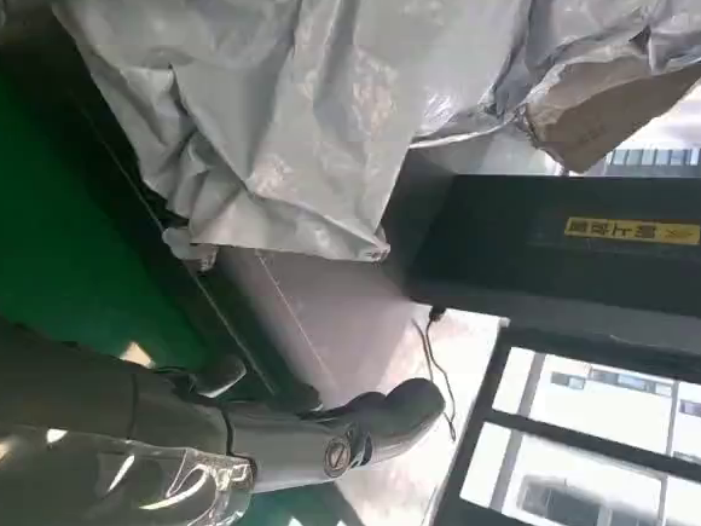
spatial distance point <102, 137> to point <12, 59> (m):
0.058
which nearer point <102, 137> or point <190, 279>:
point <102, 137>
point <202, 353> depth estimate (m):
0.406
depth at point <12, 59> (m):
0.248
